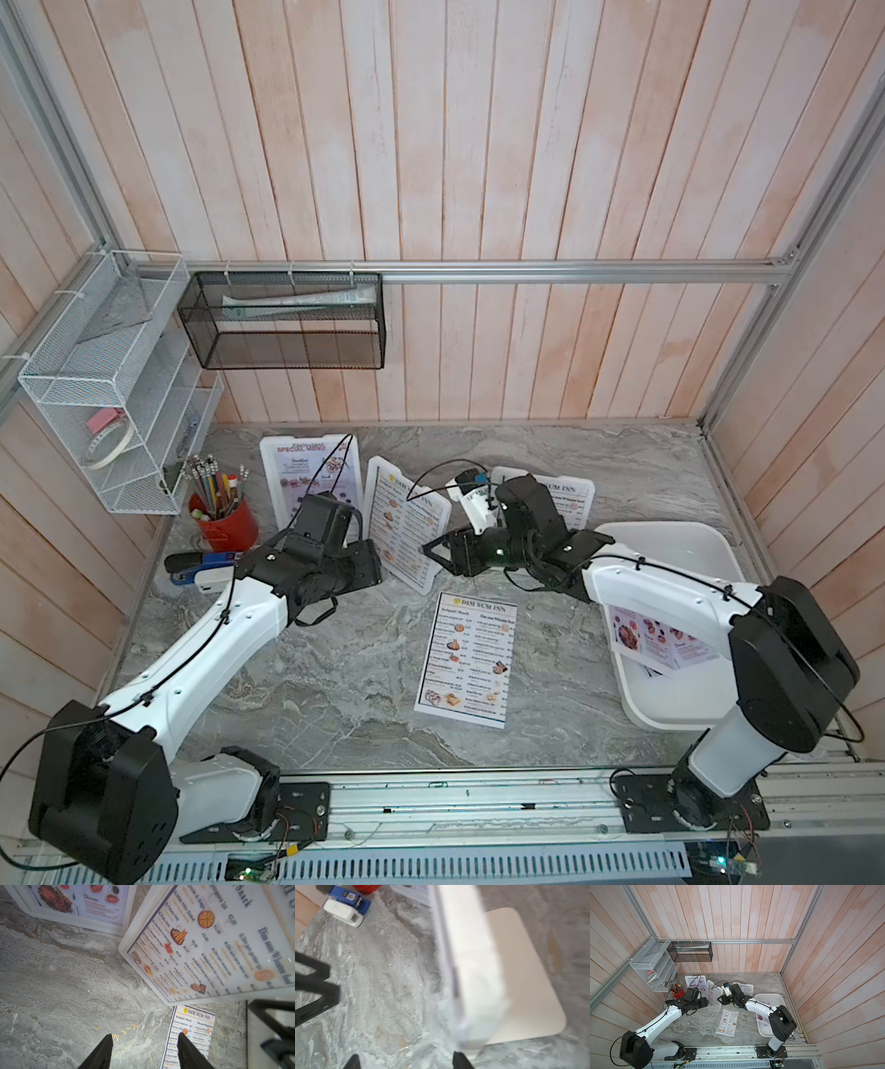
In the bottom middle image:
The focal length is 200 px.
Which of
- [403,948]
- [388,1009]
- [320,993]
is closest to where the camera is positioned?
[320,993]

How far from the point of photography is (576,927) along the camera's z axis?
0.244m

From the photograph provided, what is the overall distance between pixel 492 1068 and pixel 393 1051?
130 mm

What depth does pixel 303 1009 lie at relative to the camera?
131 mm

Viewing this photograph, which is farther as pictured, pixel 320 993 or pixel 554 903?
pixel 554 903

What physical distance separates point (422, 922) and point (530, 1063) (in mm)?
230

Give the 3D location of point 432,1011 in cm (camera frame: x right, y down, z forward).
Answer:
(-1.7, 4.3, 27.9)

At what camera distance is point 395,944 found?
340 mm

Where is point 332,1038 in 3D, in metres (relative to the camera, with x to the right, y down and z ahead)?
(-0.195, 0.101, 0.332)

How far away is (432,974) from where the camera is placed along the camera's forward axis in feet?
0.969

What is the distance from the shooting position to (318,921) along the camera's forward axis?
0.463m

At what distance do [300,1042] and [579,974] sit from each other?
1.487 ft

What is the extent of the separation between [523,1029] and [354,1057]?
0.615 ft

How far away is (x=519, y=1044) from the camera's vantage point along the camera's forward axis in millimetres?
233

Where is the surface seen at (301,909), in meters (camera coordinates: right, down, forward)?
(-0.410, -0.184, 0.498)

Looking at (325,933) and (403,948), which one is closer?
(403,948)

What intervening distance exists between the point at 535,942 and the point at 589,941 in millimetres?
47

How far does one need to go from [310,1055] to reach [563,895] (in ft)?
1.486

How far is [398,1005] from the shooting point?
302 mm

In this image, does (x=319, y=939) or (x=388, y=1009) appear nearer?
(x=388, y=1009)

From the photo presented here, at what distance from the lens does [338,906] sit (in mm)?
381

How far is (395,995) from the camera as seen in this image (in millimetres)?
309

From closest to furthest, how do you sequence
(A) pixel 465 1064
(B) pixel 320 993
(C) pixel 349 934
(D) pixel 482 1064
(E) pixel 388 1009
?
(A) pixel 465 1064
(B) pixel 320 993
(D) pixel 482 1064
(E) pixel 388 1009
(C) pixel 349 934
